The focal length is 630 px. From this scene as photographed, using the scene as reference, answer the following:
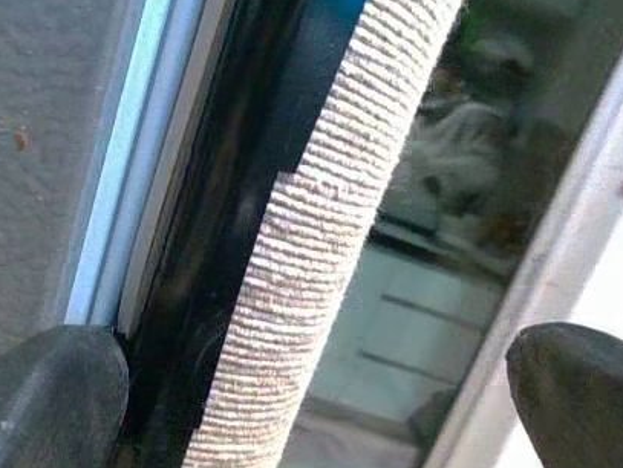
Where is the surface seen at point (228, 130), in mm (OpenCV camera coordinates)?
(-11, -14, 85)

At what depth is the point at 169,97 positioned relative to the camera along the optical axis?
0.292 ft

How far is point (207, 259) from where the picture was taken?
87mm

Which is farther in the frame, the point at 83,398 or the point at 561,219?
the point at 561,219

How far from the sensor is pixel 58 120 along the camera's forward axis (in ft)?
0.30

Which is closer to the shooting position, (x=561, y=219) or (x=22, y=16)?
(x=22, y=16)

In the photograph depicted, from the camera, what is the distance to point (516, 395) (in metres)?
0.10

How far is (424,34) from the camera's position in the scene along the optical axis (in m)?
0.09

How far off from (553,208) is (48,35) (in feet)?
3.83

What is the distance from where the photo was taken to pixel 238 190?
0.09m

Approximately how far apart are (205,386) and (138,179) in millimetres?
33

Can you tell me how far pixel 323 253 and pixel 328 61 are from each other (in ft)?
0.09

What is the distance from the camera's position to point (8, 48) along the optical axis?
8.9 cm

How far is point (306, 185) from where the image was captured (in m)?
0.09

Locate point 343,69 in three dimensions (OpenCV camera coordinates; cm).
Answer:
(0.4, -2.2, 8.6)

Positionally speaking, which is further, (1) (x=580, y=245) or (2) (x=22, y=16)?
(1) (x=580, y=245)

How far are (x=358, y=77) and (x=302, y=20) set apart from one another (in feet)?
0.04

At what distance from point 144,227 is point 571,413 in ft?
0.22

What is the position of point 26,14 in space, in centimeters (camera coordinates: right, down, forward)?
(-4.0, -3.1, 8.7)

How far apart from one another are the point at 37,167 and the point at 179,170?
24mm

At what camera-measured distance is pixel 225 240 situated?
87 millimetres
